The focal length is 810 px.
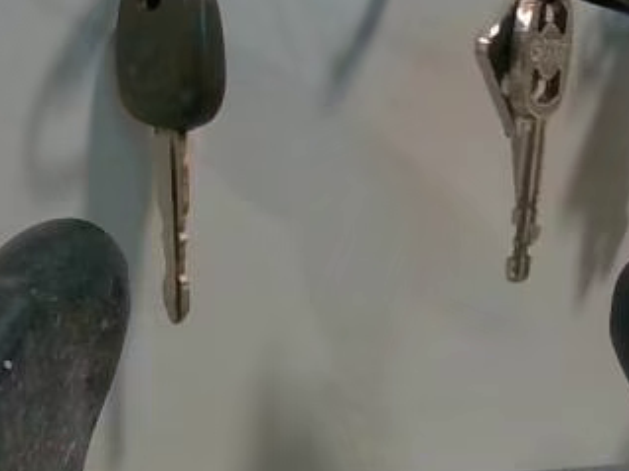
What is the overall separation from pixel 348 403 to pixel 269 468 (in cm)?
2.9

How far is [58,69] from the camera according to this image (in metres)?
0.18

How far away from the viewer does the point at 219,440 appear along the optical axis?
0.22 metres

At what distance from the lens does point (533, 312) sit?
215mm

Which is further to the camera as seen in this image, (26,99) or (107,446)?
(107,446)

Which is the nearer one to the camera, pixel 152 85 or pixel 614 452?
pixel 152 85

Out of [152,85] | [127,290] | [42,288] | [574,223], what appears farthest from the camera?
[574,223]

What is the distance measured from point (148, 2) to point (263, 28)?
27 millimetres

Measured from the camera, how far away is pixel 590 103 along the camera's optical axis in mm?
197

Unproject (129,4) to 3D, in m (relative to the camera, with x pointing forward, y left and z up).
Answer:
(0.170, 0.040, 0.050)

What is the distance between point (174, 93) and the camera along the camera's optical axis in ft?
0.55

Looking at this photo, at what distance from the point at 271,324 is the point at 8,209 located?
70 mm

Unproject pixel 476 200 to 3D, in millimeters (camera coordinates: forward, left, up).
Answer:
(203, -41, 9)

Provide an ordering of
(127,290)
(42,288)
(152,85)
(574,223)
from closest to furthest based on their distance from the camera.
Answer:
(42,288) < (127,290) < (152,85) < (574,223)

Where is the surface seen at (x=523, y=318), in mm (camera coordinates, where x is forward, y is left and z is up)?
(216, -56, -22)

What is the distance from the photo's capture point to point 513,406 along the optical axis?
226mm

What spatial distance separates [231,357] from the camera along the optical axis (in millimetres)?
211

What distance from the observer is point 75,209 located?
0.630 ft

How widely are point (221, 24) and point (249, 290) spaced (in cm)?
6.6

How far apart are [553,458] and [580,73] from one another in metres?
0.11

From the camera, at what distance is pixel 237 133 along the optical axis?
190 mm

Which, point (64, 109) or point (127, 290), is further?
point (64, 109)
